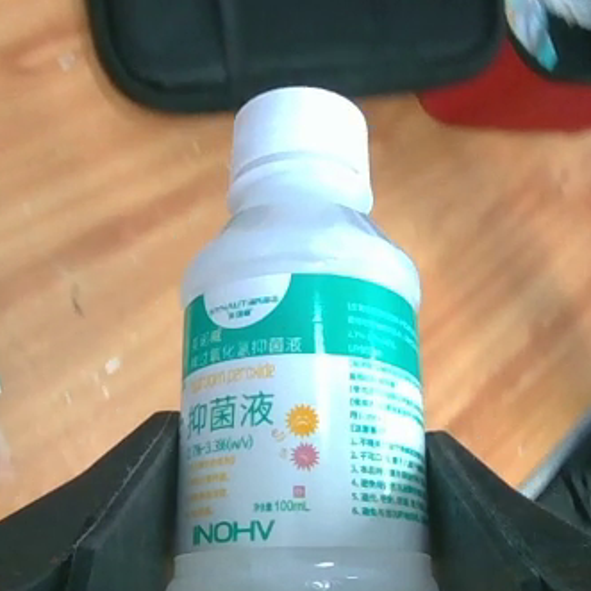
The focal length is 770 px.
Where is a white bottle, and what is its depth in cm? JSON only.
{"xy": [304, 486], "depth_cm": 11.4}
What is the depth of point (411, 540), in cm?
11.8
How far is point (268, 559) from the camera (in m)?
0.111
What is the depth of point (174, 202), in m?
0.401
